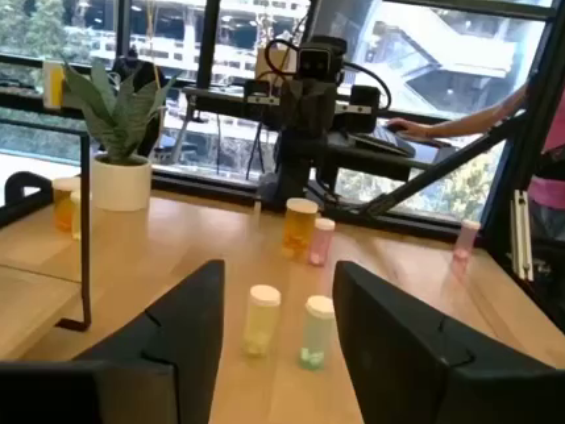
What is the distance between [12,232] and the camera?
0.521 metres

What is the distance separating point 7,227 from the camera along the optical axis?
1.752 feet

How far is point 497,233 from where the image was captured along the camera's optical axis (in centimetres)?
76.5

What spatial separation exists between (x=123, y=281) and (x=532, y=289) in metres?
0.563

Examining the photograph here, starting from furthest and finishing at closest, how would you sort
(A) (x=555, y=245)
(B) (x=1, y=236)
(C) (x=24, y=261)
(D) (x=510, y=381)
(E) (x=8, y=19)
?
1. (E) (x=8, y=19)
2. (A) (x=555, y=245)
3. (B) (x=1, y=236)
4. (C) (x=24, y=261)
5. (D) (x=510, y=381)

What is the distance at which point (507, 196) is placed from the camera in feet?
2.458

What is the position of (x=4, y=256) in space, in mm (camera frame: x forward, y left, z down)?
(466, 323, 52)

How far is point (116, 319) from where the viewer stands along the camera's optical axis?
398mm

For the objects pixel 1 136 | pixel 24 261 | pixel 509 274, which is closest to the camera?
pixel 24 261

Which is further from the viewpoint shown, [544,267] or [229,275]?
[544,267]

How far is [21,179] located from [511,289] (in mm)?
748

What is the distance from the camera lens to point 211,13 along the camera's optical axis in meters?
1.186

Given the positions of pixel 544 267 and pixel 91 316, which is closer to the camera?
pixel 91 316

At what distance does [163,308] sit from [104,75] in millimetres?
659

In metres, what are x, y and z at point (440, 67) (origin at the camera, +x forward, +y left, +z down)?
(1.480, -0.527, -0.486)

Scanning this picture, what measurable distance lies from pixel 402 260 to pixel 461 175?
0.816ft

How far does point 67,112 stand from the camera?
1937mm

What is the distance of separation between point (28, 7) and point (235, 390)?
3.248 metres

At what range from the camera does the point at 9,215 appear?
0.545 metres

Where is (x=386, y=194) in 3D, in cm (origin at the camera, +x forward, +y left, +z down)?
(78.1, -18.3, -3.2)

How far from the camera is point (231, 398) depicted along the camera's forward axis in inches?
13.13

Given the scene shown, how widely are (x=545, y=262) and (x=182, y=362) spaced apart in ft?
2.798

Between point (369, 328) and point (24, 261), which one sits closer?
point (369, 328)
